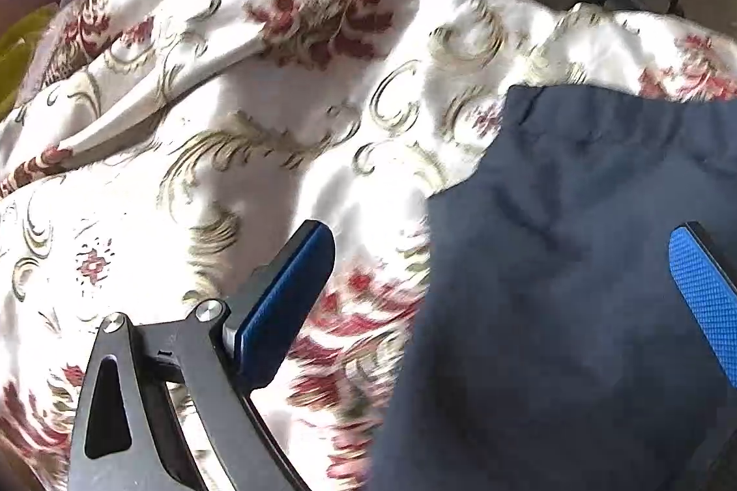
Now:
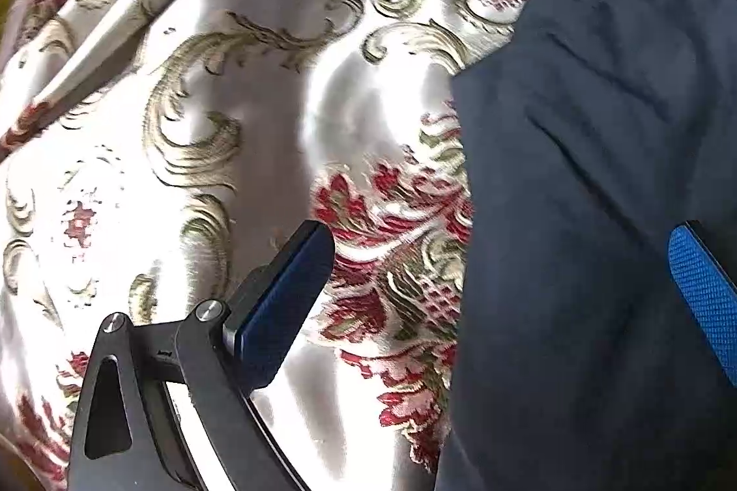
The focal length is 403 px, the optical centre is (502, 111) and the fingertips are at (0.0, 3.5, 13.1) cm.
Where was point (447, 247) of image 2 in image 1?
[402, 346]
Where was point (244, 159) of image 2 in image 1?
[240, 247]
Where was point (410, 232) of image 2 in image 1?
[373, 330]
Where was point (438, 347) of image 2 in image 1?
[382, 425]
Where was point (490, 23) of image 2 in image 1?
[471, 149]
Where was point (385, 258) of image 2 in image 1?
[348, 349]
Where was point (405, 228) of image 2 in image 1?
[369, 327]
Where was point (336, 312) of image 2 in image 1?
[301, 384]
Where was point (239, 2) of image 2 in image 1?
[248, 101]
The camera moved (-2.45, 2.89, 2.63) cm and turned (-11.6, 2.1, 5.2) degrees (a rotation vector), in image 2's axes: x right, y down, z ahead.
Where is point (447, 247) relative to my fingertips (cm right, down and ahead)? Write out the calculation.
Same point in image 1: (402, 346)
Lens distortion: too large to triangulate
Depth ≈ 17.5 cm
Right of the camera ≈ -2.5 cm
Down from the camera ≈ 6.2 cm
Offset = (right, down, depth) − fingertips = (-2.5, 6.2, 17.5) − (0.0, 3.5, 13.1) = (-2.5, 2.7, 4.4) cm
Between the fingers? no
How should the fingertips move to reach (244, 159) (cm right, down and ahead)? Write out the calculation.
Same point in image 1: (240, 247)
Lens distortion: too large to triangulate
Depth ≈ 15.7 cm
Right of the camera ≈ -11.9 cm
Down from the camera ≈ 2.2 cm
Offset = (right, down, depth) − fingertips = (-11.9, 2.2, 15.7) − (0.0, 3.5, 13.1) = (-11.9, -1.3, 2.6) cm
Between the fingers? no
